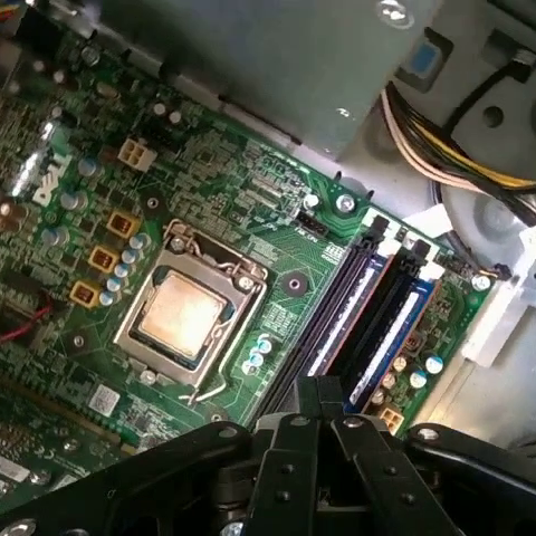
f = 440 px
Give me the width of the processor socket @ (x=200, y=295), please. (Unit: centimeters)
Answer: 5.0 centimeters
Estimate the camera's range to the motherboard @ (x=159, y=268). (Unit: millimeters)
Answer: 201 millimeters
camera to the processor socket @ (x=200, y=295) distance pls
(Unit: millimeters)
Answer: 201 millimeters
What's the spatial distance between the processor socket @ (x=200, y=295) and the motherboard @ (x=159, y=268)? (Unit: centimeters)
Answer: 2.3 centimeters
